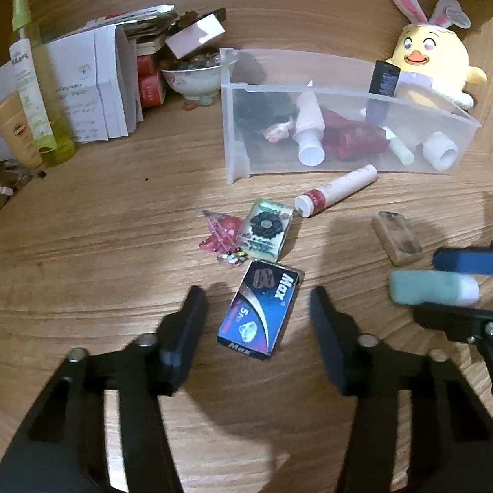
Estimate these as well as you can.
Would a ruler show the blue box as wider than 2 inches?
nope
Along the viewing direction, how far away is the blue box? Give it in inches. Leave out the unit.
4.7
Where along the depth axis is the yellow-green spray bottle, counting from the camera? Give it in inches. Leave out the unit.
7.8
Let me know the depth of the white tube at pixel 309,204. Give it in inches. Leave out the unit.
6.3
